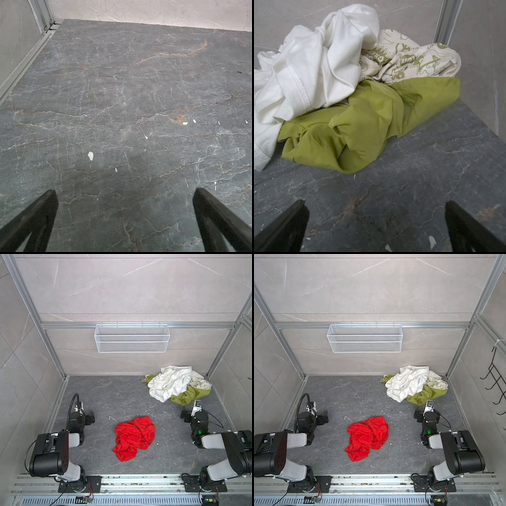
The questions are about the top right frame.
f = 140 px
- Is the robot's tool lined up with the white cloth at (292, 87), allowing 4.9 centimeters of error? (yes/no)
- No.
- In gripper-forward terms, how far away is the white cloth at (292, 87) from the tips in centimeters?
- 8 centimeters.
